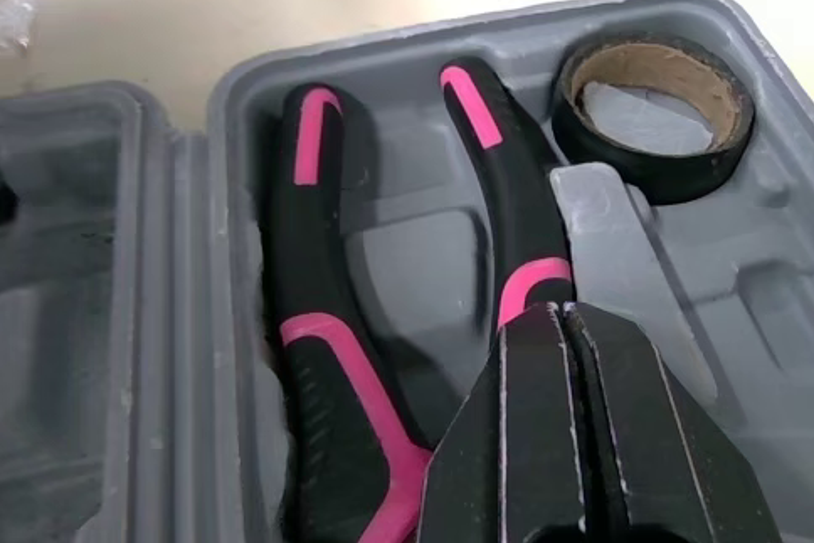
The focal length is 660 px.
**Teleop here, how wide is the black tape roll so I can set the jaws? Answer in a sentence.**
In reality, the black tape roll is 4.0 cm wide.

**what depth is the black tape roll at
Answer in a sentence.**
Looking through the camera, the black tape roll is about 13.5 cm away.

